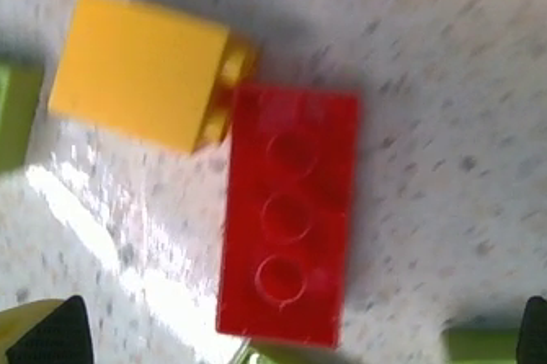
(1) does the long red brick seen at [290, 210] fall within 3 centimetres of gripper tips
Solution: No.
